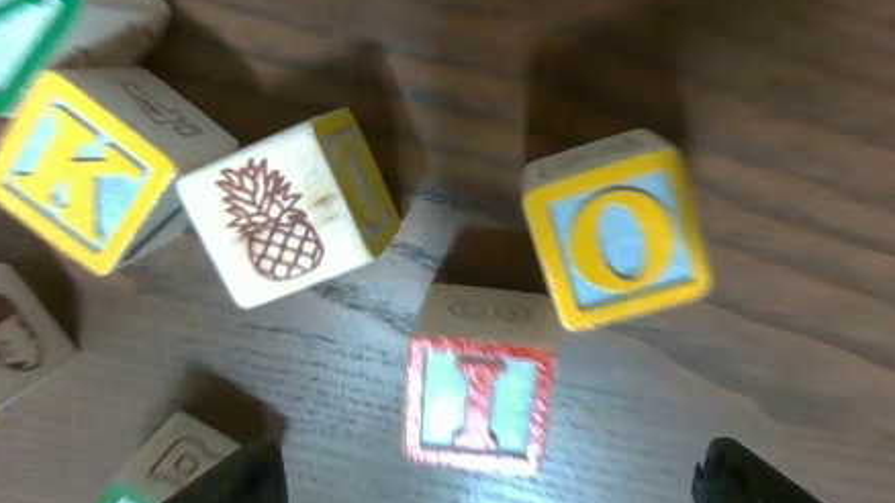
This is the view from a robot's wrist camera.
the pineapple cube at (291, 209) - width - 0.039 meters
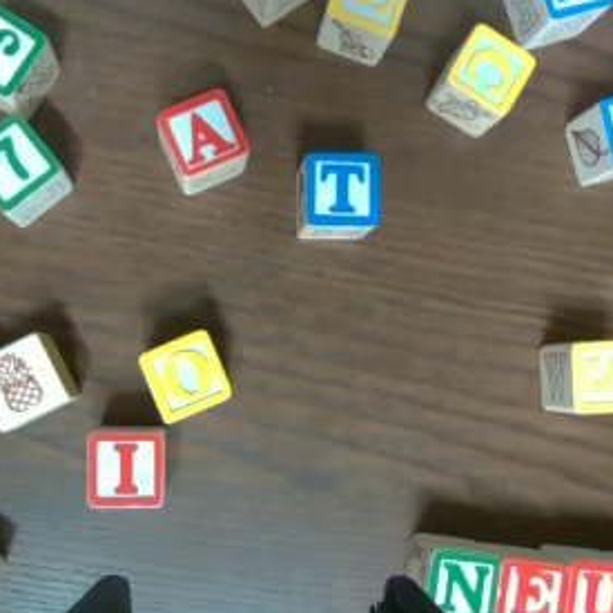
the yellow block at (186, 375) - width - 0.028 meters
